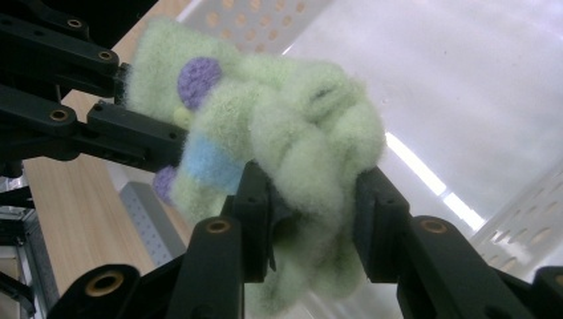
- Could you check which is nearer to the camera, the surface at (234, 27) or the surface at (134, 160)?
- the surface at (134, 160)
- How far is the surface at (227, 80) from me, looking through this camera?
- around 0.090m
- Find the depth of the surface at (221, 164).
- around 0.090m
